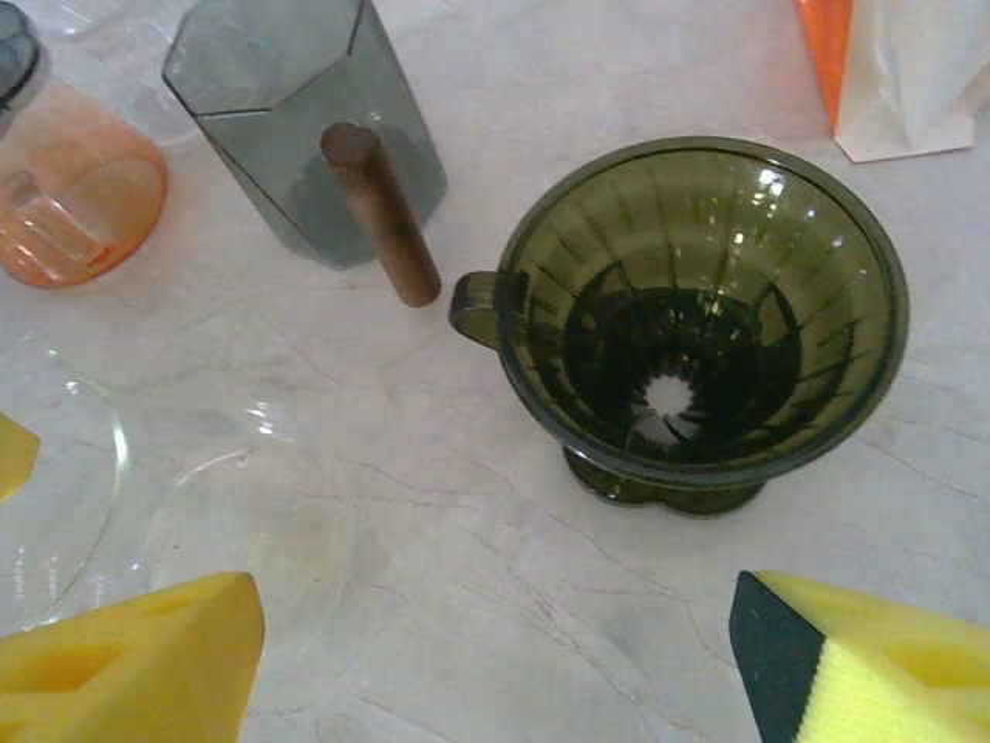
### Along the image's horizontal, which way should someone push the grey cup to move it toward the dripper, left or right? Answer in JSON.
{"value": "right"}

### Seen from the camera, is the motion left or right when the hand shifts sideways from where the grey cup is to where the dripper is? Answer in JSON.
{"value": "right"}

